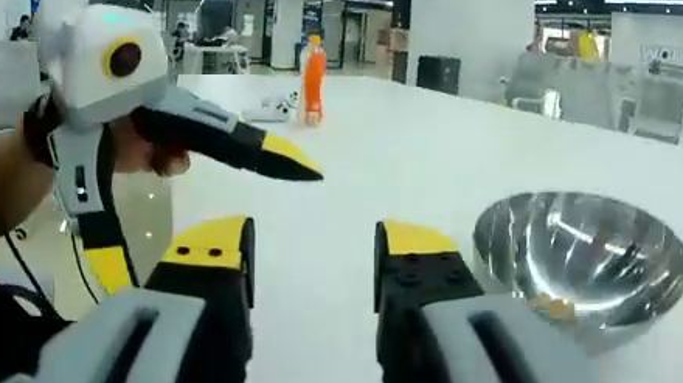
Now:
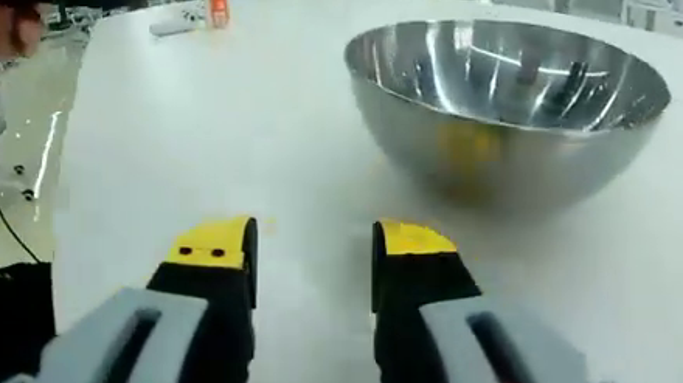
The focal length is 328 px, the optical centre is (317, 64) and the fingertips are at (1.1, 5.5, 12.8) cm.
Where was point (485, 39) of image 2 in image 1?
[571, 215]
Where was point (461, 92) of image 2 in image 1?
[546, 262]
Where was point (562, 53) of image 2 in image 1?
[626, 234]
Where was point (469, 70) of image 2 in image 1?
[553, 242]
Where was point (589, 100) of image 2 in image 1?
[633, 274]
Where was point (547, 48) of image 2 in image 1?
[615, 229]
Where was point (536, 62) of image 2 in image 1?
[604, 241]
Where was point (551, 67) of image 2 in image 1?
[615, 245]
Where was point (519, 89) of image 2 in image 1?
[587, 257]
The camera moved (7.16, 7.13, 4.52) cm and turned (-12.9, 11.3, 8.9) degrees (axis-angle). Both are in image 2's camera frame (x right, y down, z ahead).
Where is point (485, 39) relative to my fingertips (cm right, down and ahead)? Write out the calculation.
In image 1: (571, 215)
Lens distortion: too large to triangulate
Depth ≈ 23.2 cm
Right of the camera ≈ 13.1 cm
Down from the camera ≈ -1.9 cm
Offset = (right, down, depth) − fingertips = (13.1, -1.9, 23.2) − (1.1, 5.5, 12.8) = (12.0, -7.4, 10.4) cm
Is that point where the fingertips would close? no
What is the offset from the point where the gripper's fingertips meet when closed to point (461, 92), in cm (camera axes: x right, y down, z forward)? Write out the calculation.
In image 1: (546, 262)
Lens distortion: too large to triangulate
Depth ≈ 22.0 cm
Right of the camera ≈ 10.4 cm
Down from the camera ≈ 2.0 cm
Offset = (right, down, depth) − fingertips = (10.4, 2.0, 22.0) − (1.1, 5.5, 12.8) = (9.3, -3.5, 9.2) cm
Is that point where the fingertips would close? no
